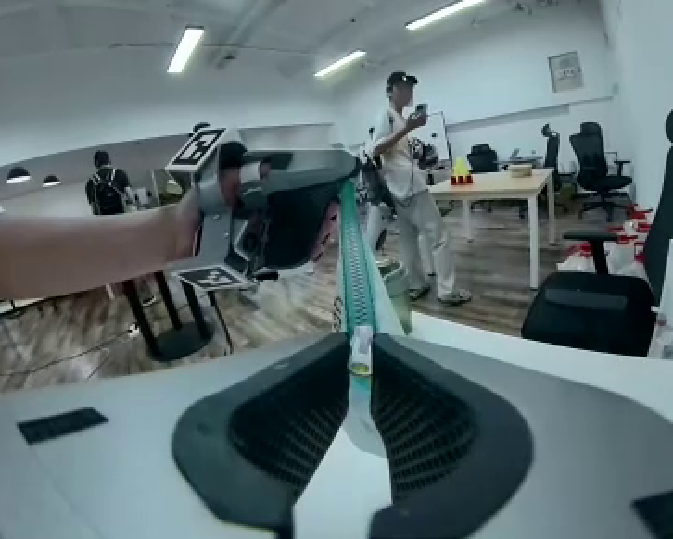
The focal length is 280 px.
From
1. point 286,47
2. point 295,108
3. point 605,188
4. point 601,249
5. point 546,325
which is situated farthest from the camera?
point 295,108

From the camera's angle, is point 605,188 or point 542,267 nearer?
point 542,267

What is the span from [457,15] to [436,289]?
13.784 feet

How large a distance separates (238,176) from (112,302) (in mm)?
4285

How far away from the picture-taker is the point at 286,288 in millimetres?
2990

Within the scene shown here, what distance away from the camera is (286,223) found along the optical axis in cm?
26.9

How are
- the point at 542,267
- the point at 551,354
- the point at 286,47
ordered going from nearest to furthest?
the point at 551,354
the point at 542,267
the point at 286,47

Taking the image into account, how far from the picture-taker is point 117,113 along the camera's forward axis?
3.614 meters

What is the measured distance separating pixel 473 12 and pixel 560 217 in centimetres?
338.2

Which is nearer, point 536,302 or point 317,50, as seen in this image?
point 536,302

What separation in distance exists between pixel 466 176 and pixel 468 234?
1.122 metres

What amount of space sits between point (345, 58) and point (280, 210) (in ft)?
15.754

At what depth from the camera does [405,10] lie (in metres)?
2.844

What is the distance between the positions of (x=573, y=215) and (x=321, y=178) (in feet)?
13.017

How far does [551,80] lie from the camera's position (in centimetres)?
279.3

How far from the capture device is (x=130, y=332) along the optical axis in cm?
252.5

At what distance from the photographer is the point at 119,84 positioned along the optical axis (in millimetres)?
3423

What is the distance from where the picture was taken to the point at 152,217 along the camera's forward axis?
25.3cm

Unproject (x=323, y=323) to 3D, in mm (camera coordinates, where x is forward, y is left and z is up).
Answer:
(2231, 101, -418)

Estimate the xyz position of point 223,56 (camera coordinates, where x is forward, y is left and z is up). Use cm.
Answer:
(397.3, 218.0, 372.1)

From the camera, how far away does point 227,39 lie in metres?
3.490

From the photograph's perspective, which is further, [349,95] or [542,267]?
[349,95]

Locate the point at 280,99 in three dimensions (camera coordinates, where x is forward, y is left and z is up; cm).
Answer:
(508.0, 123.7, 348.1)
